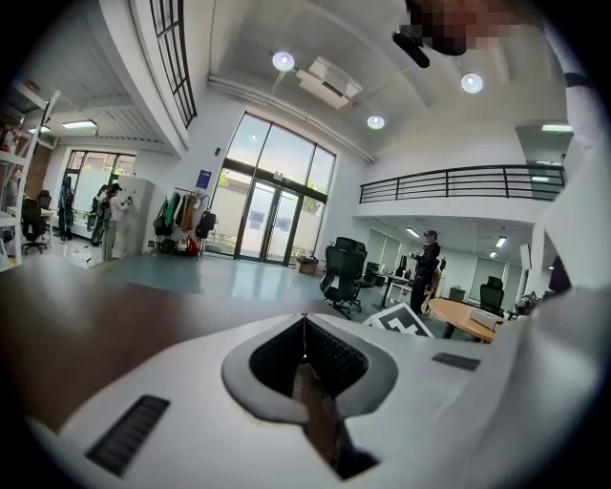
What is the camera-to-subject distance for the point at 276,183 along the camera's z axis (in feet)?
13.802

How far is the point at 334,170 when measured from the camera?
4.957 meters

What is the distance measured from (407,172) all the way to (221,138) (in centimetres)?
553.3

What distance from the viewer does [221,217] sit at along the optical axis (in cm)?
366.4

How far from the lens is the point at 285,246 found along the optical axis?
4.703 metres

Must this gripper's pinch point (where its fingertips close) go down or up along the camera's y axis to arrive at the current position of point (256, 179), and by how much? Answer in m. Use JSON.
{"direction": "up", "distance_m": 1.970}

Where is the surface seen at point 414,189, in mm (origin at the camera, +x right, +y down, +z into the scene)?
(3280, -1620, 3521)

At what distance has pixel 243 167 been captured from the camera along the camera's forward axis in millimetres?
3687

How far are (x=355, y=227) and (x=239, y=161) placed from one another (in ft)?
15.455

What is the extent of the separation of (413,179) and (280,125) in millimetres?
4560

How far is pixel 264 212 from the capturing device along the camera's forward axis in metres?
4.228

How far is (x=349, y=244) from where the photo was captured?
1839mm

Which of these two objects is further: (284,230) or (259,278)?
(284,230)

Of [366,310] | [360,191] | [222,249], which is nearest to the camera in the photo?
[366,310]

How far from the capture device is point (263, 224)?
4.253 m

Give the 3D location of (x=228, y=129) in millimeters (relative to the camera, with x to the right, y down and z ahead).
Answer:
(-2076, -3165, 3087)

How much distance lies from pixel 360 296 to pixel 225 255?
385.7 cm

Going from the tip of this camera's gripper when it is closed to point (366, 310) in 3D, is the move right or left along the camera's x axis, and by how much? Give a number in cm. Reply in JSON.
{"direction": "right", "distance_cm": 120.7}

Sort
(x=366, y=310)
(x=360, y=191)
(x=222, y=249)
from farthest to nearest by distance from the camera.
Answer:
(x=360, y=191), (x=222, y=249), (x=366, y=310)

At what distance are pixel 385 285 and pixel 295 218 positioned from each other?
4718 mm

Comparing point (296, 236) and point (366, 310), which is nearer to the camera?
point (366, 310)

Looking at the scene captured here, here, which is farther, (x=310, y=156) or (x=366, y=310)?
(x=310, y=156)

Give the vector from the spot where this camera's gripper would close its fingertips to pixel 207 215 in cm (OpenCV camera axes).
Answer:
(-221.7, -71.4, 281.3)

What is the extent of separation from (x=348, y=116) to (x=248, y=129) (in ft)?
11.823

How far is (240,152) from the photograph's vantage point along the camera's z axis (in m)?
3.557

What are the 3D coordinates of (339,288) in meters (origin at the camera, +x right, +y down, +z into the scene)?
(0.471, 0.600, 1.855)

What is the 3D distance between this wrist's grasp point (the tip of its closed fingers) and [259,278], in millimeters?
3155
